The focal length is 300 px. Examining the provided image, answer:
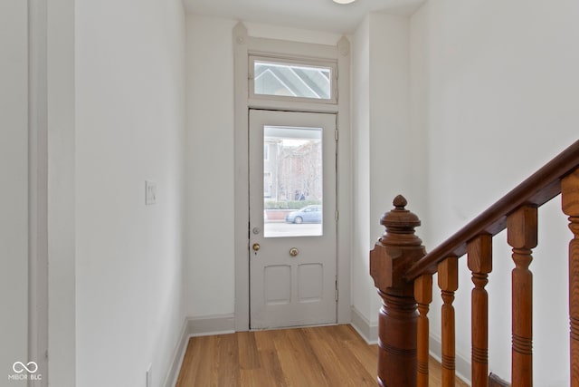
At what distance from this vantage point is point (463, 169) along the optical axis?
2.03m

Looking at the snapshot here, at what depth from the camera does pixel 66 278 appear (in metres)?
0.57

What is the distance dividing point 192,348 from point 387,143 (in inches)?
90.0

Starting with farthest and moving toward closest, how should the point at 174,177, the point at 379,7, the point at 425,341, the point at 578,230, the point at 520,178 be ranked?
the point at 379,7 > the point at 174,177 > the point at 520,178 > the point at 425,341 > the point at 578,230

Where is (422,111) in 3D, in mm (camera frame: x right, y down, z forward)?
(1091, -670, 2449)

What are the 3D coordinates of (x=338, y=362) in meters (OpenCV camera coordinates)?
(0.36, 1.22, 2.16)

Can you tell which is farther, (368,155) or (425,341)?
(368,155)

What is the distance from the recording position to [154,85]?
1.52 m

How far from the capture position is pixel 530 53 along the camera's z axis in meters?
1.58

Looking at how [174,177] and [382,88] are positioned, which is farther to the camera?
[382,88]

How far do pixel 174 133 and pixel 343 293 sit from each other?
6.66 feet

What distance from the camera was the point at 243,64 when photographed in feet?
8.60

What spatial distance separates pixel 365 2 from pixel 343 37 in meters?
0.46

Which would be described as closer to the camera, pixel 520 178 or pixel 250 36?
pixel 520 178

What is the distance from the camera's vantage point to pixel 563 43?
143cm

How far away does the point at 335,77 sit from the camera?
9.22 ft

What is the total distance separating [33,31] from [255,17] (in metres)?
2.43

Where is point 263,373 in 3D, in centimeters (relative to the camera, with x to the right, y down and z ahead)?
(-17, 122, 202)

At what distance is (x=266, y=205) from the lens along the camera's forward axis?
2.69 metres

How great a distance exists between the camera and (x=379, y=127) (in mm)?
2490

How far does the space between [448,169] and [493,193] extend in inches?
16.9

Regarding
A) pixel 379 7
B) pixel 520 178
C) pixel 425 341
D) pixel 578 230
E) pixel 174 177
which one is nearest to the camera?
pixel 578 230

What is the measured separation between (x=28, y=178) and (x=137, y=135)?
861 mm
